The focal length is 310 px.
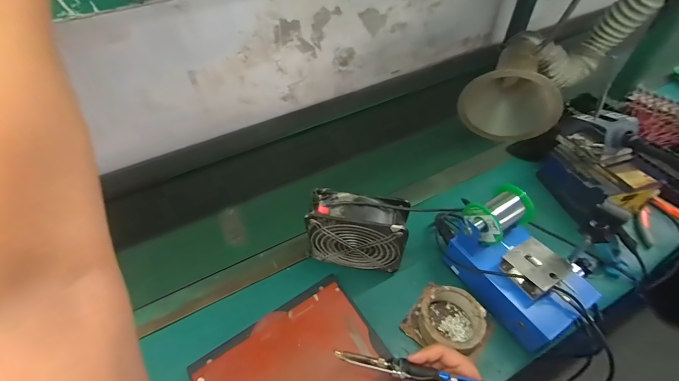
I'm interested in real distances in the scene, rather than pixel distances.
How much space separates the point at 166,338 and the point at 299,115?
620 millimetres

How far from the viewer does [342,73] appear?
2.936 feet

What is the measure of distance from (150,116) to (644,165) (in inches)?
38.60

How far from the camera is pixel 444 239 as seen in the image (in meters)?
0.54

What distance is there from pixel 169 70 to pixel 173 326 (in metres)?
0.53

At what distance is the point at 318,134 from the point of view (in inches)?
35.53

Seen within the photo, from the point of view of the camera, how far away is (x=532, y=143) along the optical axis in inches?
24.92

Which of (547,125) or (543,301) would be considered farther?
(547,125)

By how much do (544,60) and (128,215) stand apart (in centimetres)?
89.1

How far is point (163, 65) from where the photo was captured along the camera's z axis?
0.67m

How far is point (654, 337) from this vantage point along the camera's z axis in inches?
47.99

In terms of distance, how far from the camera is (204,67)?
71.6cm

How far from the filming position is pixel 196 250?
0.59m

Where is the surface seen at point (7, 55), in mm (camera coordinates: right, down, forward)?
(-143, -58, 135)

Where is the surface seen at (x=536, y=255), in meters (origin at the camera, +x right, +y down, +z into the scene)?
(0.281, 0.092, 0.448)

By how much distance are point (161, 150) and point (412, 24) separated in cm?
76.8

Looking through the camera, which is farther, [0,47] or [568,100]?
[568,100]

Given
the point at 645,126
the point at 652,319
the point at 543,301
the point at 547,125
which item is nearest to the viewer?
the point at 543,301

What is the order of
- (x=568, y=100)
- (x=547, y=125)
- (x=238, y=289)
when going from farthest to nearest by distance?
(x=568, y=100) > (x=547, y=125) > (x=238, y=289)

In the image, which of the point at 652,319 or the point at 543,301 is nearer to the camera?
the point at 543,301

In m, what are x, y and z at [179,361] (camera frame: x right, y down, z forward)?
(-0.231, 0.248, 0.453)

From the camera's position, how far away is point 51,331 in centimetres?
11.6

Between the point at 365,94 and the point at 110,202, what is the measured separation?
1.994 ft
